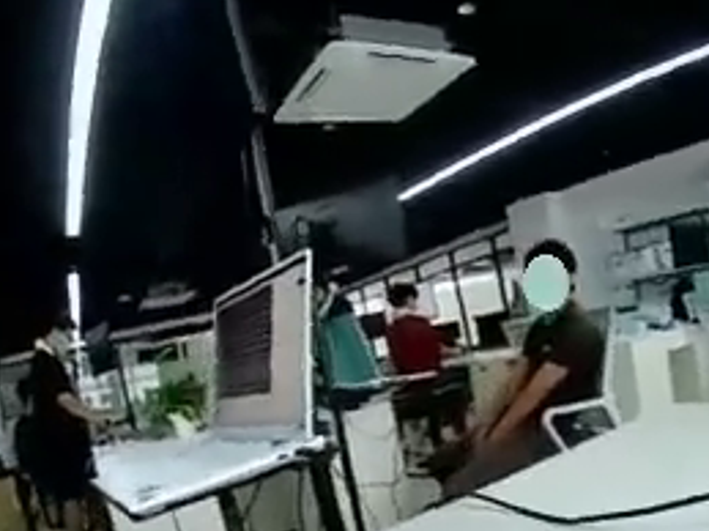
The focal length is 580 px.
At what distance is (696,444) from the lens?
79.0cm

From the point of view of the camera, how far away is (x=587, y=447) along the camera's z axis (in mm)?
887

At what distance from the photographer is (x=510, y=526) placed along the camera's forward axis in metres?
0.557

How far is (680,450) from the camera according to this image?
777 millimetres

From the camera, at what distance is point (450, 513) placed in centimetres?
63.6

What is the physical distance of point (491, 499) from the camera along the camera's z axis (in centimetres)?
65.7

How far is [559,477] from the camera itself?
2.383 ft

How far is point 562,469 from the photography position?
0.764 meters
